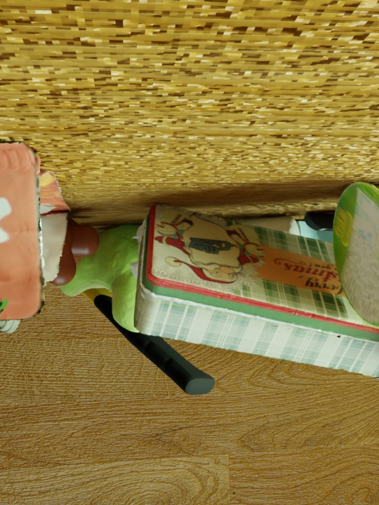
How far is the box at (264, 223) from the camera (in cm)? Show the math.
Edge pixels: (130, 265), (298, 225)
Actual size ≈ 16.1 cm
Size in the image = √((298 − 130)² + (265 − 225)²) = 173 px
Focal length ≈ 640 px
Depth = focal length × actual size ÷ size in the image = 640 × 16.1 ÷ 173 = 59.6 cm
